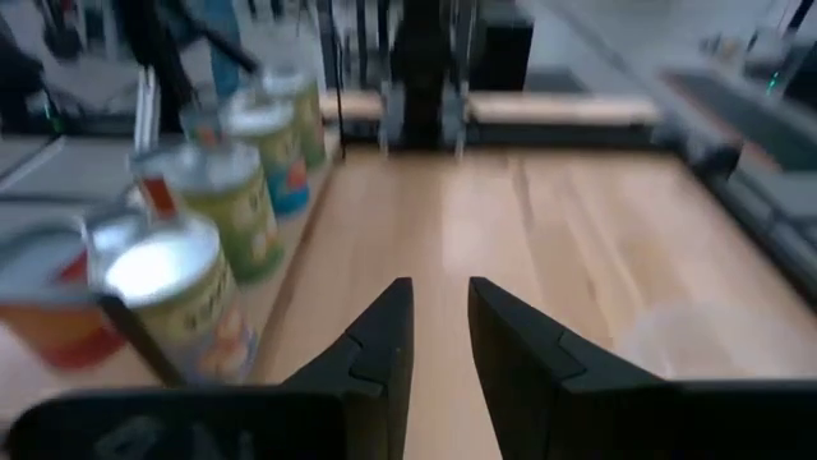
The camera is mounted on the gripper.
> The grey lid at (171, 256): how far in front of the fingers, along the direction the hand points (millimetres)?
115 millimetres
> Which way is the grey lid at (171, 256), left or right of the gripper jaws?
left
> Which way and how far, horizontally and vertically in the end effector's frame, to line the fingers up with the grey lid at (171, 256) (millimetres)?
142 millimetres left and 39 millimetres down
